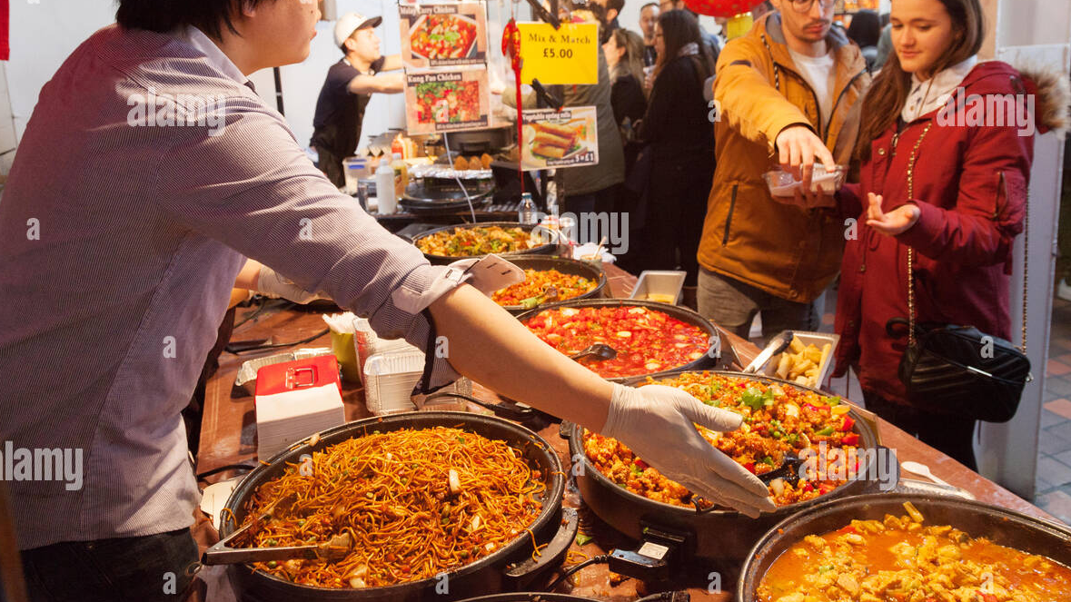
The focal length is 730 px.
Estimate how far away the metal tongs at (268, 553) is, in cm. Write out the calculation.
Edge pixels: (204, 553), (352, 546)
True size parallel to the image plane ~ 27.4 cm
Size in the image = sqrt((352 - 204)**2 + (553 - 546)**2) = 148 px
Depth = focal length * true size / size in the image = 730 * 27.4 / 148 = 135.1 cm
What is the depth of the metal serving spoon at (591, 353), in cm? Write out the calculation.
Edge pixels: (570, 355), (617, 353)
True size parallel to the image plane ~ 15.2 cm
Size in the image = sqrt((617 - 570)**2 + (355 - 353)**2) = 47 px
Depth = focal length * true size / size in the image = 730 * 15.2 / 47 = 236.1 cm
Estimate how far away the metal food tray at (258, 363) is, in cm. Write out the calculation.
Edge pixels: (245, 392), (329, 348)
True size parallel to the image plane ~ 32.2 cm
Size in the image = sqrt((329 - 245)**2 + (392 - 348)**2) = 95 px
Depth = focal length * true size / size in the image = 730 * 32.2 / 95 = 247.4 cm
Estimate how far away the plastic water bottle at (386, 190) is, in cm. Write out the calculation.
Edge pixels: (383, 157), (388, 215)
True size parallel to the image plane ~ 37.0 cm
Size in the image = sqrt((388 - 383)**2 + (215 - 157)**2) = 58 px
Depth = focal length * true size / size in the image = 730 * 37.0 / 58 = 465.7 cm
